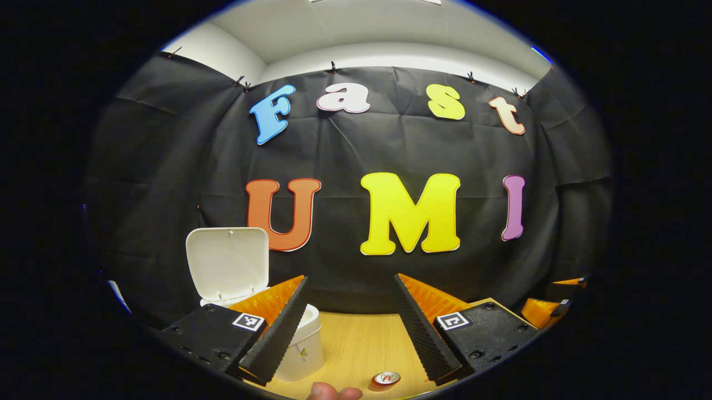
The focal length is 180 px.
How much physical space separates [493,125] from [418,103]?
0.359 meters

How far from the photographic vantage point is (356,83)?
0.634 m

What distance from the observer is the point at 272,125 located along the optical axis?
2.082 feet

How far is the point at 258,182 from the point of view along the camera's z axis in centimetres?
59.0

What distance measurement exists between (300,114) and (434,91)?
60.5cm

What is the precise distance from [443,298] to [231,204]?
2.435 ft

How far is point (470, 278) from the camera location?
0.499 metres

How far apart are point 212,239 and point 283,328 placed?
0.272m

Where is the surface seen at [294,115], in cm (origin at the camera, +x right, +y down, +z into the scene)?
(-25.5, -42.1, 63.2)

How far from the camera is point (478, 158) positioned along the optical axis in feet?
1.770

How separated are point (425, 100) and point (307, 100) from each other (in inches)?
19.97

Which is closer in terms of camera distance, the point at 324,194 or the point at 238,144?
the point at 324,194

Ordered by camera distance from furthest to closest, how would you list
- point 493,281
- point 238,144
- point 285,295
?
point 238,144 > point 493,281 > point 285,295

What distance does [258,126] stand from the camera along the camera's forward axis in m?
0.641

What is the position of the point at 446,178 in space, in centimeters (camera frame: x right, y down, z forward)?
(31.0, -10.0, 53.9)

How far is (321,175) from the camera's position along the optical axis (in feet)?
1.901

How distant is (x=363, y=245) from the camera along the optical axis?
531 mm

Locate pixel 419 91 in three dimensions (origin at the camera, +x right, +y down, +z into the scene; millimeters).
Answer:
(280, -558, 596)

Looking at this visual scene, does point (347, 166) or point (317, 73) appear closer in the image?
point (347, 166)

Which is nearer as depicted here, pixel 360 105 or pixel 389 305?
pixel 389 305

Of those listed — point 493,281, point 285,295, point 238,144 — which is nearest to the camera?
point 285,295

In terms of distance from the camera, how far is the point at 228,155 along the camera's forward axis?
2.007ft

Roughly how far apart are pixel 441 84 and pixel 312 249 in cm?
99.4
